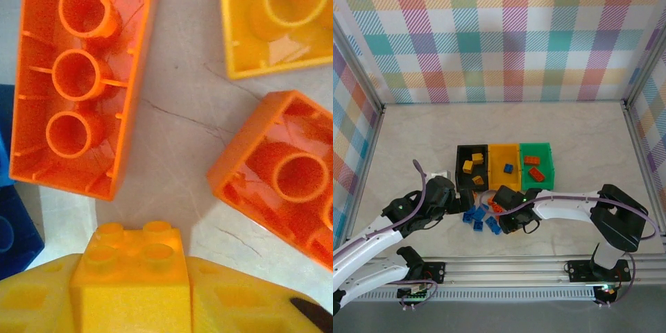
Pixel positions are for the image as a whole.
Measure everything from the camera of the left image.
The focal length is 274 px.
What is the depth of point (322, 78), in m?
0.08
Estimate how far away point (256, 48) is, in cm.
7.0
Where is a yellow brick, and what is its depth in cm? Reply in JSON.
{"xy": [130, 267], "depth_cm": 7.3}
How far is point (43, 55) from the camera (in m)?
0.08
